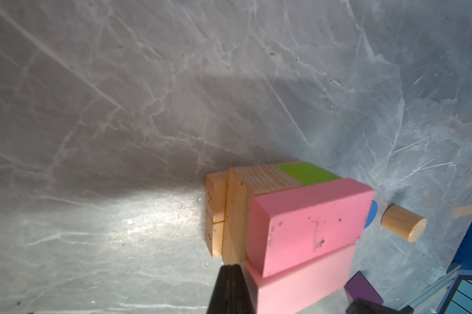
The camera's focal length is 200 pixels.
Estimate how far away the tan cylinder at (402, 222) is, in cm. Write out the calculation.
True size ≈ 2.9 cm
Edge pixels: (396, 234), (410, 211)
Size in the image = √((410 − 396)² + (234 − 211)²) = 27 px
Depth = focal length × true size / size in the image = 200 × 2.9 / 27 = 21.5 cm
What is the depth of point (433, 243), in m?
0.350
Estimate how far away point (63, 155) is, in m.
0.089
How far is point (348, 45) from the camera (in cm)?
13.4
